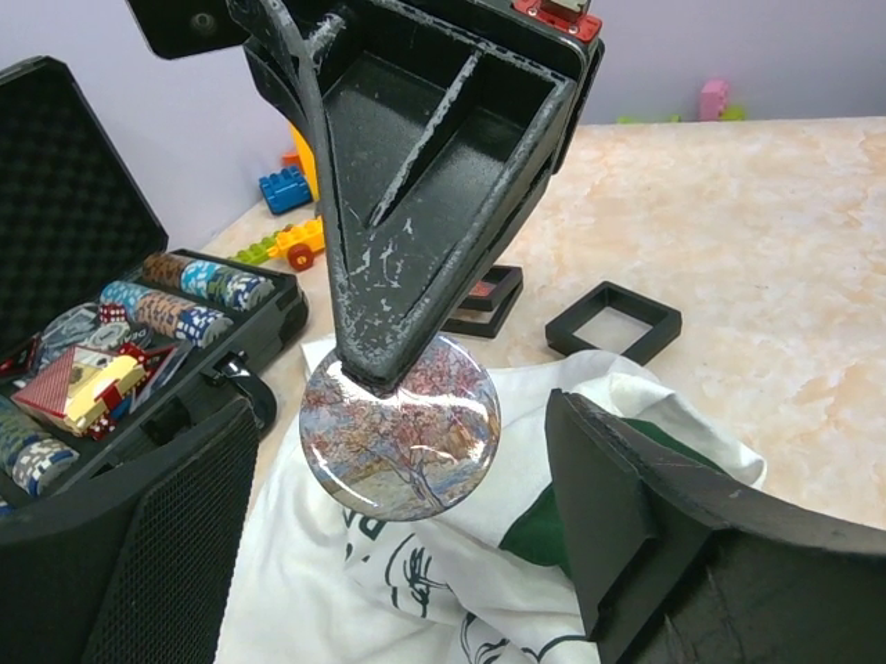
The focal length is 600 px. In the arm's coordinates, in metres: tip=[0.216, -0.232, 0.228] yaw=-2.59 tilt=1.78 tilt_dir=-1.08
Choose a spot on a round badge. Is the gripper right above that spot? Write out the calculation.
Round badge: at (400, 448)
Where the gripper would land: (408, 409)
Offset right in the picture ~ 0.000 m
Offset up in the picture ~ -0.020 m
Picture right, in the arm's axes = (cos(yaw), sin(yaw)) = (cos(-2.59), sin(-2.59)) = (-0.852, -0.524)
Picture up, in the arm's axes = (-sin(yaw), cos(yaw)) = (0.524, -0.852)
Move = offset right * picture right + offset up * picture up = 0.000 * (-0.852, -0.524) + (-0.020) * (0.524, -0.852) = (-0.010, 0.017) m
New position = tip + move = (0.216, -0.232) + (-0.010, 0.017) = (0.206, -0.215) m
Distance to move = sqrt((-0.010)**2 + 0.017**2) = 0.01972 m
Lined up (within 0.02 m)? 0.01972 < 0.02, so yes
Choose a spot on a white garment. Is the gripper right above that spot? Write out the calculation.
White garment: at (360, 591)
Where the gripper would land: (408, 409)
Offset right in the picture ~ -0.090 m
Offset up in the picture ~ 0.074 m, after correcting for the viewing angle (in raw pixels, the point is below the landing spot)
Picture right, in the arm's axes = (cos(yaw), sin(yaw)) = (cos(-2.59), sin(-2.59)) = (-0.852, -0.524)
Picture up, in the arm's axes = (-sin(yaw), cos(yaw)) = (0.524, -0.852)
Move = offset right * picture right + offset up * picture up = -0.090 * (-0.852, -0.524) + 0.074 * (0.524, -0.852) = (0.115, -0.016) m
New position = tip + move = (0.216, -0.232) + (0.115, -0.016) = (0.331, -0.248) m
Distance to move = sqrt(0.115**2 + (-0.016)**2) = 0.116 m
Lined up (within 0.02 m)? 0.116 >= 0.02, so no
